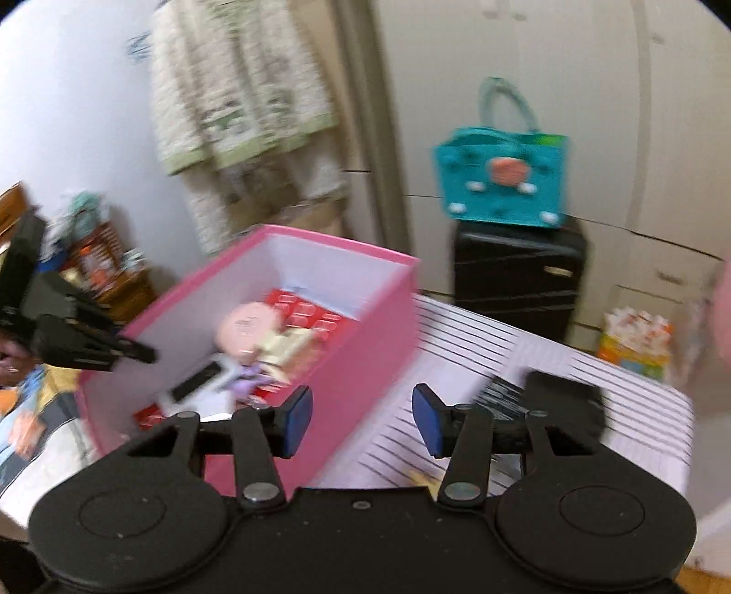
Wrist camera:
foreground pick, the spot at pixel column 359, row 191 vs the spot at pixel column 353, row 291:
spot at pixel column 353, row 291
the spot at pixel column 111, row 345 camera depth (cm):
24.8
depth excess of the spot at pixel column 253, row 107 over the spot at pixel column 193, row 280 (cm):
52.1
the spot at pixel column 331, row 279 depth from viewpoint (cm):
38.9
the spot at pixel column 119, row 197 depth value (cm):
116.0
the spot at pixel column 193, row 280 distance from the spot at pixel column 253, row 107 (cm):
81.0
